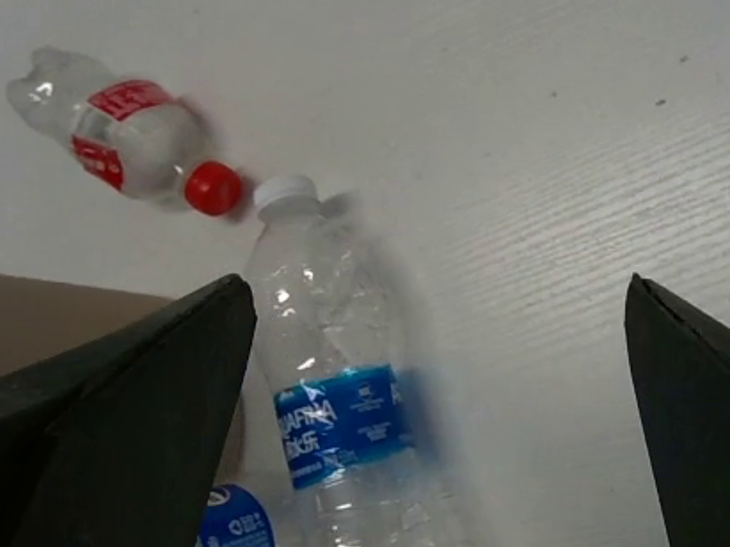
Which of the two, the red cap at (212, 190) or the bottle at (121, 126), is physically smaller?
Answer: The red cap
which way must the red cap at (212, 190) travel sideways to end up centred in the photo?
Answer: Right
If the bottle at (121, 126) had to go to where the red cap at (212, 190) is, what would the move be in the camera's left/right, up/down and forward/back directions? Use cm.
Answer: 5.0 cm to the right, 3.6 cm down, 0.4 cm forward
